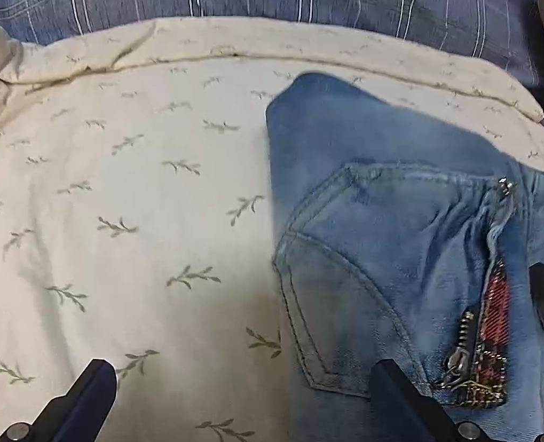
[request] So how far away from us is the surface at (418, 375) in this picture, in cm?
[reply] 10.8 cm
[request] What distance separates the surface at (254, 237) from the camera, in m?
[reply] 0.175 m
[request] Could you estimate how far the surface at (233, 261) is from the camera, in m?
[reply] 0.166 m
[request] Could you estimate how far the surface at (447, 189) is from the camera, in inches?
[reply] 5.5 in
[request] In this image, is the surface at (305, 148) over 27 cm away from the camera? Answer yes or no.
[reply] no
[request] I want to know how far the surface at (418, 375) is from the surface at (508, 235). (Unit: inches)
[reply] 3.3 in
